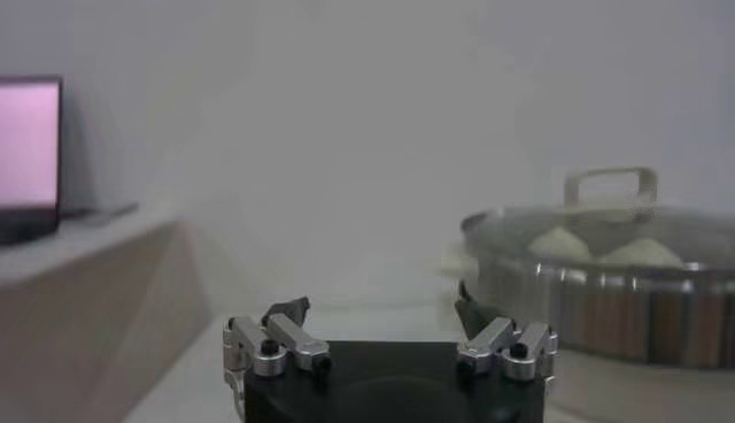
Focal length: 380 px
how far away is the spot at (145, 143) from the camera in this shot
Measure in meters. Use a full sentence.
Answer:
From the lens, the spot at (145, 143) is about 0.691 m away.
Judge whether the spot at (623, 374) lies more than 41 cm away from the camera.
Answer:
No.
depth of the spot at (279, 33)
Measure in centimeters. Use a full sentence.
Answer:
Relative to the camera, the spot at (279, 33) sits at a depth of 65.9 cm.
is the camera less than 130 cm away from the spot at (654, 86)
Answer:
Yes.
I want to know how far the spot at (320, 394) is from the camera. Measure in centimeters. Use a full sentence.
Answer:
From the lens, the spot at (320, 394) is about 13.1 cm away.
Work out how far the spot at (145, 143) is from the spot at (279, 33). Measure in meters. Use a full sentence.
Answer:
In the real scene, the spot at (145, 143) and the spot at (279, 33) are separated by 0.317 m, point to point.
